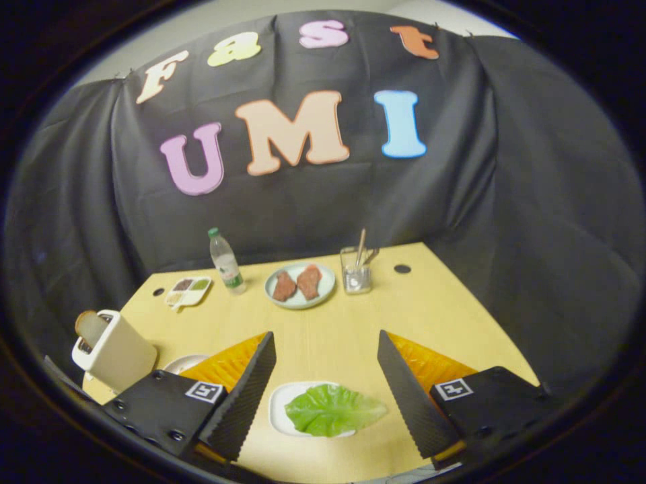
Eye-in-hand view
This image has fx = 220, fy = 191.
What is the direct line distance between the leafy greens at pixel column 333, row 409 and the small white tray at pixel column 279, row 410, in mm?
101 mm
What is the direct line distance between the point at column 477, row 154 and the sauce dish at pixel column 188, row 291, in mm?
1160 mm
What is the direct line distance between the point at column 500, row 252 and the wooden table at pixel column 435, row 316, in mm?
489 mm
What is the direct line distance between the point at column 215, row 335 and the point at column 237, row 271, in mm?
232 mm
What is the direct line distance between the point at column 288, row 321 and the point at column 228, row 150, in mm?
677 mm
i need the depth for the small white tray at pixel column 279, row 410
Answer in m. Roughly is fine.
0.26 m
